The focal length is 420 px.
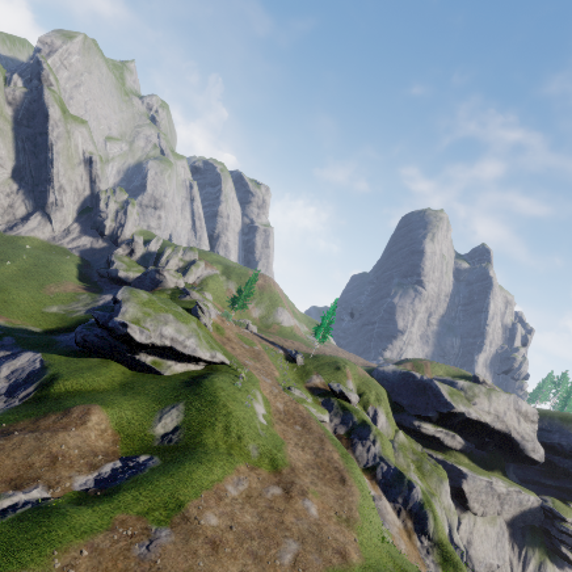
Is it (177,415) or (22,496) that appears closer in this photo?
(22,496)

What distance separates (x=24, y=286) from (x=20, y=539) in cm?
5163

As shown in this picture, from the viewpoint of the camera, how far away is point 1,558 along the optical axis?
16.4m

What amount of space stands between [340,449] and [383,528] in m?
7.59

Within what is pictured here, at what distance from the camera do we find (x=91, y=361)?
39247 mm

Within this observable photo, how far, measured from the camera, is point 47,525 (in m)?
18.8

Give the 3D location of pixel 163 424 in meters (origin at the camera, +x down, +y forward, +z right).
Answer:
(11.06, 32.16, -9.82)

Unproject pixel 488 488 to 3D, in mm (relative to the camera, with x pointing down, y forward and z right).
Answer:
(29848, 63001, 29344)

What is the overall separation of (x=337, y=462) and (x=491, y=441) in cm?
4341

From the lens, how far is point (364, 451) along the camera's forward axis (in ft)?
156

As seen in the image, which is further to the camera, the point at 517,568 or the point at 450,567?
the point at 517,568

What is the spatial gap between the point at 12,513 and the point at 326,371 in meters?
47.9

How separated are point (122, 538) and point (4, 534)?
17.4 feet

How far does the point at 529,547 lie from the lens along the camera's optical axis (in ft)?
213

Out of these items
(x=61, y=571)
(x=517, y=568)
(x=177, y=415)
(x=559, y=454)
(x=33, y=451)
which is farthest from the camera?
(x=559, y=454)

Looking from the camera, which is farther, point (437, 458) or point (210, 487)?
point (437, 458)

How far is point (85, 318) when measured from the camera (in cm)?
5677

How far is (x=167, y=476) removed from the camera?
82.8 feet

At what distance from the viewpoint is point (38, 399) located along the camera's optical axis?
32.3 m

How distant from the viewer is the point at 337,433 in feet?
164

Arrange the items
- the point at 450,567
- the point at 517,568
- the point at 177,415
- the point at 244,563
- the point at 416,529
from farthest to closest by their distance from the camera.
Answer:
the point at 517,568 → the point at 416,529 → the point at 450,567 → the point at 177,415 → the point at 244,563

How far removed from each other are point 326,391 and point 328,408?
4236mm

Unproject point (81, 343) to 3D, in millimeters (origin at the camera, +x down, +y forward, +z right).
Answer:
(6131, 42560, -21722)
